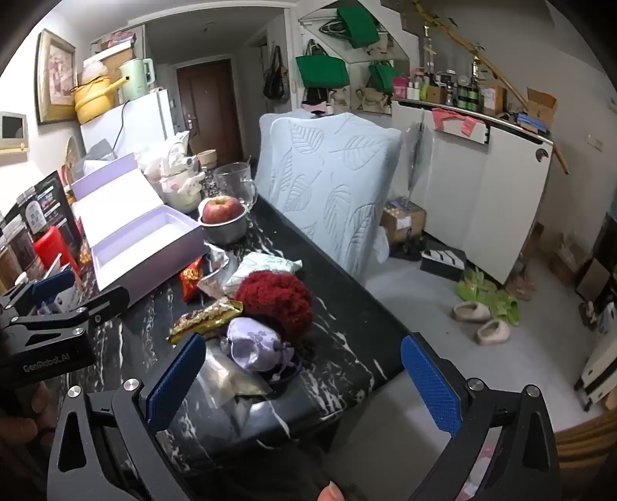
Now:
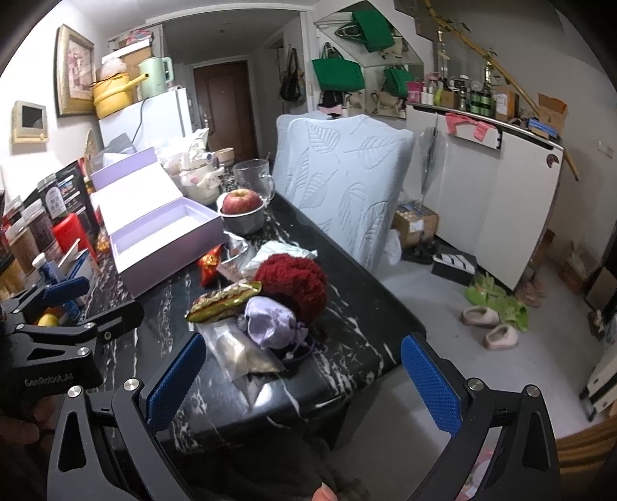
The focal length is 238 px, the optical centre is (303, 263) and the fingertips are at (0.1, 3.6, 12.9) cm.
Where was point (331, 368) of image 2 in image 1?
[320, 388]
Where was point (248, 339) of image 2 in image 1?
[232, 363]
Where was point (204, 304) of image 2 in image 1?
[185, 326]
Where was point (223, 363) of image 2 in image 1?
[208, 389]
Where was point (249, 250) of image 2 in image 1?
[231, 263]
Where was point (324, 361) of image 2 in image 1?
[313, 381]
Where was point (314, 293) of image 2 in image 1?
[298, 314]
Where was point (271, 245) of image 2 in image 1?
[254, 257]
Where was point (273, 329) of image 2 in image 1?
[257, 354]
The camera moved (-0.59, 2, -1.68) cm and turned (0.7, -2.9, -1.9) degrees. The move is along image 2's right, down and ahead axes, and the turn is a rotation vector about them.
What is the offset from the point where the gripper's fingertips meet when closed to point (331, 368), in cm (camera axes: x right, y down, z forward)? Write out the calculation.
Match in image 1: (320, 388)
Lens distortion: too large to triangulate
Estimated depth ≈ 23.7 cm
Right of the camera ≈ 3.0 cm
Down from the camera ≈ 11.3 cm
From the fingertips = (right, down, depth) - fingertips = (3.0, 11.3, 23.7) - (0.1, 3.6, 12.9) = (2.9, 7.7, 10.8) cm
Is that point where the fingertips would close? no
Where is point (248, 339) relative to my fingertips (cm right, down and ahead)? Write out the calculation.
Match in image 1: (232, 363)
Lens distortion: too large to triangulate
Estimated depth ≈ 23.2 cm
Right of the camera ≈ -5.7 cm
Down from the camera ≈ 7.9 cm
From the fingertips = (right, down, depth) - fingertips = (-5.7, 7.9, 23.2) - (0.1, 3.6, 12.9) = (-5.8, 4.3, 10.3) cm
Is that point where the fingertips would close? no
